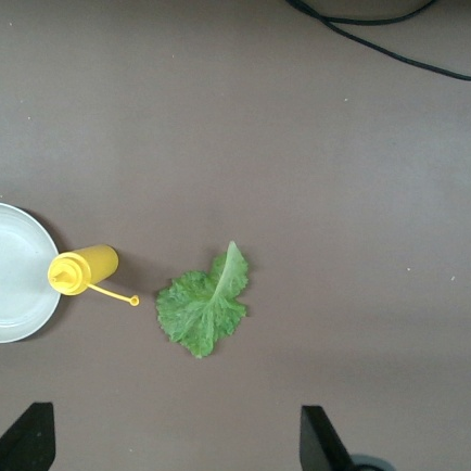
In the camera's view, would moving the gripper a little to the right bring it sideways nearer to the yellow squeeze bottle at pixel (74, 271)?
no

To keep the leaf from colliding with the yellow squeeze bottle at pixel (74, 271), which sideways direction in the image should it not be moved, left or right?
left

